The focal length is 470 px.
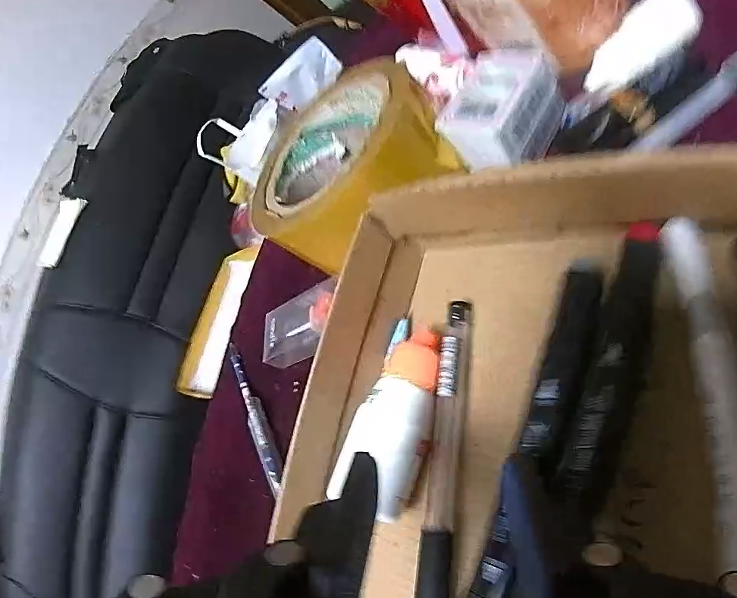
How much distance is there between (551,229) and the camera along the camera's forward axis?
0.502ft

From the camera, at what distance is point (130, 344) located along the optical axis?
0.92m

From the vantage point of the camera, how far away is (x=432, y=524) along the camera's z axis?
140 millimetres

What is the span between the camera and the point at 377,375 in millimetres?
187

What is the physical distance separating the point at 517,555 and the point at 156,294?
102.1 centimetres

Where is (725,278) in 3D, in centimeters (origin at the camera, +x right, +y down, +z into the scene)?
(10.6, -0.9, 11.0)

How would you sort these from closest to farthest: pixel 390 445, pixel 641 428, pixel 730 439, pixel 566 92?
1. pixel 730 439
2. pixel 641 428
3. pixel 390 445
4. pixel 566 92

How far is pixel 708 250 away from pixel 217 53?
1.32 metres

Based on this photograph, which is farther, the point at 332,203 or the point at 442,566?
the point at 332,203

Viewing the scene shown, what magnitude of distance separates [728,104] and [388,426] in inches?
7.09

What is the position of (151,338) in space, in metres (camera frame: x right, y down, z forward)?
(-0.480, 0.076, 0.945)

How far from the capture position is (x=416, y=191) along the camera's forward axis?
166 mm

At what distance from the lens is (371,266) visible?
0.19 meters

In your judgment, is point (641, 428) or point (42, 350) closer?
point (641, 428)

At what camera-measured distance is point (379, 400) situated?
158 millimetres

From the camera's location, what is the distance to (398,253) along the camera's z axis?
198 millimetres

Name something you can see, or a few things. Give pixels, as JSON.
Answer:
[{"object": "clear pen", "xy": [441, 428]}]

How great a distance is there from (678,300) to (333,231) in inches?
5.50
